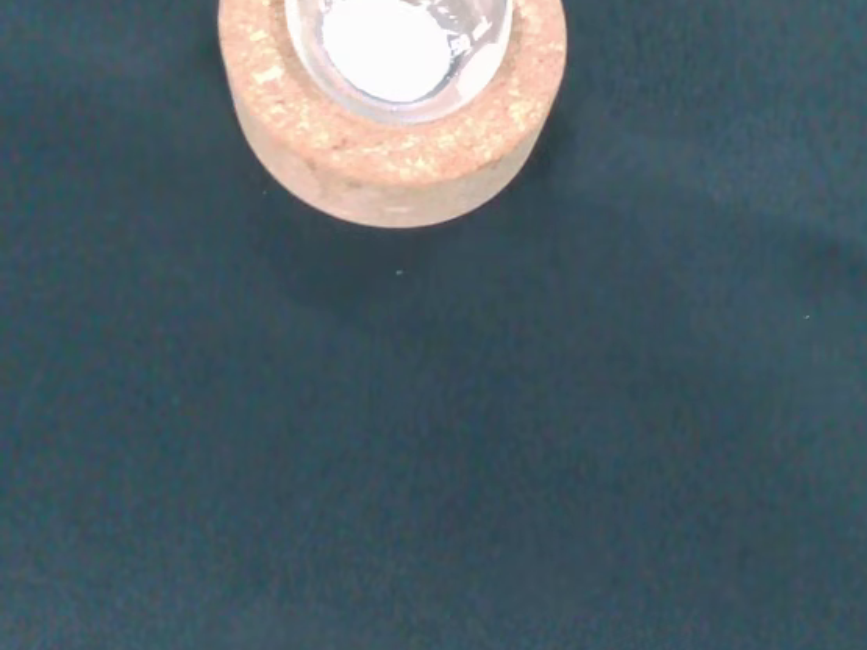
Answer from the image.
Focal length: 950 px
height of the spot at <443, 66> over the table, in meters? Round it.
0.03
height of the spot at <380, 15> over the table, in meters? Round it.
0.04
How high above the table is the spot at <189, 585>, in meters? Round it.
0.00
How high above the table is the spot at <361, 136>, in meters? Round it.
0.03
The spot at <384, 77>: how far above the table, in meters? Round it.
0.03
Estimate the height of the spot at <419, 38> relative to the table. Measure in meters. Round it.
0.04
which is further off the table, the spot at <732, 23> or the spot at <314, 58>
spot at <314, 58>
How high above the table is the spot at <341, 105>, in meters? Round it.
0.03
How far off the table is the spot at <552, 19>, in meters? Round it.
0.03
